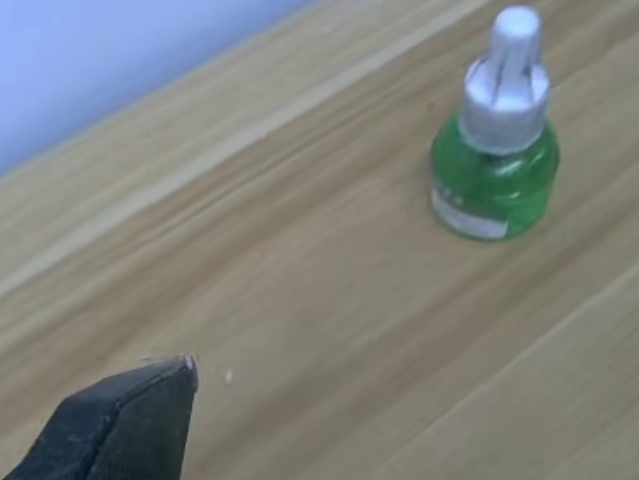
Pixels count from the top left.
Q1. Tell me the width of the bottle in the real world.
A. 32mm
B. 51mm
A1. A. 32mm

Q2. please estimate depth for the bottle
A. 151mm
B. 221mm
A2. B. 221mm

